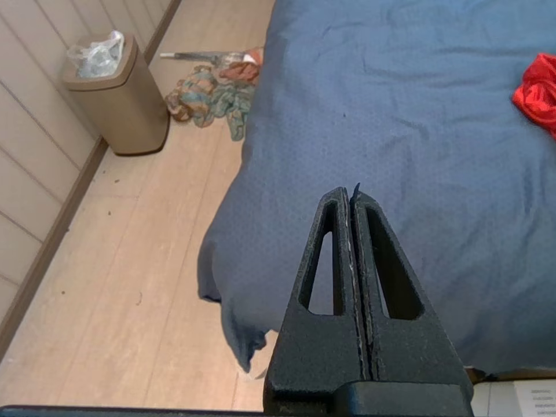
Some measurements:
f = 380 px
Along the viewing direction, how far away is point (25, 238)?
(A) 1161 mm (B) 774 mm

A

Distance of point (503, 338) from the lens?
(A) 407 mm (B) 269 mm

A

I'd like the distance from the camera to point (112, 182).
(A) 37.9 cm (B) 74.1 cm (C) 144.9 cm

C

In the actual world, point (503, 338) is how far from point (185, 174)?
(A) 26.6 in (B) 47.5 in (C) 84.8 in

B

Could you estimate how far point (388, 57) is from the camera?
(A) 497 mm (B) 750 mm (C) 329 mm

A

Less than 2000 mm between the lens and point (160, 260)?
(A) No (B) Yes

B

